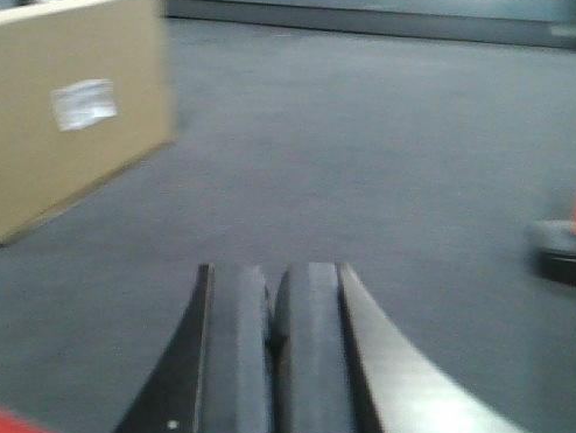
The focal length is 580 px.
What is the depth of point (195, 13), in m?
1.239
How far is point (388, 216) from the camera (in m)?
0.442
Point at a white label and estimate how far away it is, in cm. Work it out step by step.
Position in the image: (84, 103)
Edge pixels: (78, 81), (91, 125)
Apparent size = √((91 - 78)² + (125 - 81)²) = 46 px
Actual size ≈ 4.3 cm
Depth = focal length · actual size / apparent size = 580 · 4.3 / 46 = 54.2 cm
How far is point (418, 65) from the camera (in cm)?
82.4
